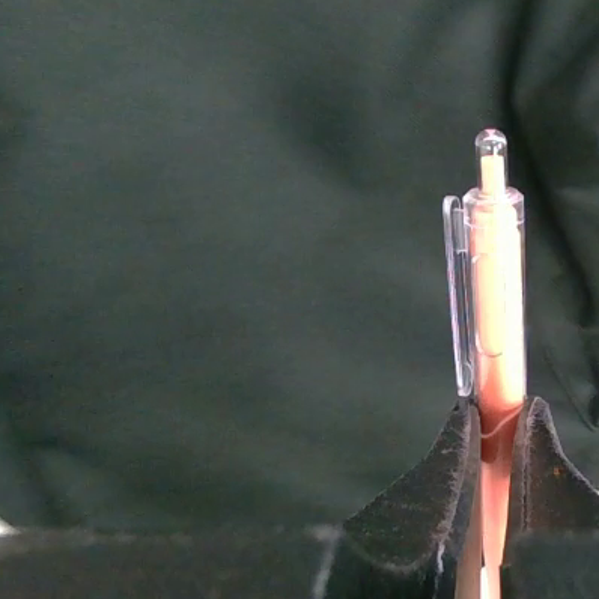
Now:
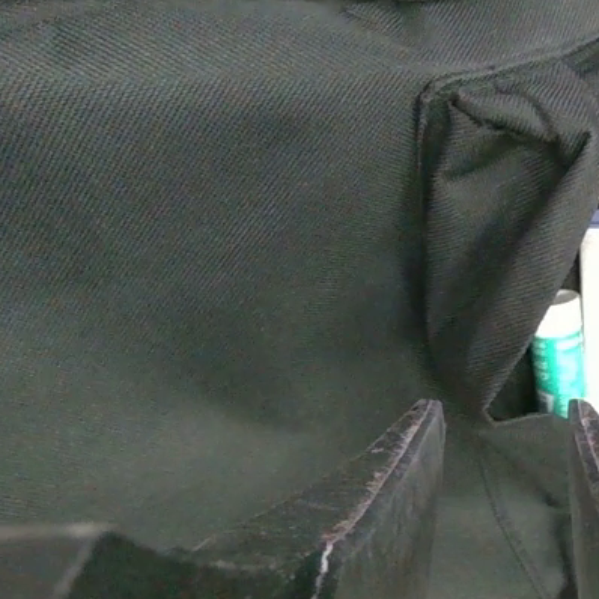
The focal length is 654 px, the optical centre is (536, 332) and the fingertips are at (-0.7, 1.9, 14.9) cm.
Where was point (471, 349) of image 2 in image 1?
[570, 108]
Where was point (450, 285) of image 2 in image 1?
[550, 48]
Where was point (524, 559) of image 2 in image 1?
[557, 368]
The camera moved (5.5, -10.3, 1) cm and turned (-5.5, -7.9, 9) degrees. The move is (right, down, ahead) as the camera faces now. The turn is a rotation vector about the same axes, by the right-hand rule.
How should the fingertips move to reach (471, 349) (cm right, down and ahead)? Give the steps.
Same point in image 1: (570, 108)
Lens distortion: small
Corrected for the turn = (570, 108) rotated by (5.5, 7.9, -9) degrees = (622, 22)
Parallax in y = 22 - 349 = -327 px
Pixels from centre = 22 - 332 = -310 px
Depth = (focal length × move down - pixels from centre × move ahead) / parallax = (654 × (-10.3) - (-310) × 1) / (-327) = (-6736.2 - (-310)) / (-327) = -6426.2 / (-327) = 19.7 cm
Right of the camera = (x - centre x) × depth / focal length = (471 - 536) × 19.7 / 654 = -2.0 cm
Down from the camera = (y - centre y) × depth / focal length = (349 - 332) × 19.7 / 654 = 0.5 cm
Offset = (right, down, depth) - fingertips = (-2.0, 0.5, 19.7) - (-0.7, 1.9, 14.9) = (-1.3, -1.4, 4.8) cm
Between the fingers? no
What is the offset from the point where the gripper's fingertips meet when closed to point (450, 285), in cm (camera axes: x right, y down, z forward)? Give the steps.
Same point in image 1: (550, 48)
Lens distortion: small
Corrected for the turn = (550, 48) rotated by (5.5, 7.9, -9) degrees = (591, -38)
Parallax in y = -38 - 285 = -323 px
Pixels from centre = -38 - 332 = -370 px
Depth = (focal length × move down - pixels from centre × move ahead) / parallax = (654 × (-10.3) - (-370) × 1) / (-323) = (-6736.2 - (-370)) / (-323) = -6366.2 / (-323) = 19.7 cm
Right of the camera = (x - centre x) × depth / focal length = (450 - 536) × 19.7 / 654 = -2.6 cm
Down from the camera = (y - centre y) × depth / focal length = (285 - 332) × 19.7 / 654 = -1.4 cm
Offset = (right, down, depth) - fingertips = (-2.6, -1.4, 19.7) - (-0.7, 1.9, 14.9) = (-1.9, -3.3, 4.8) cm
Between the fingers? no
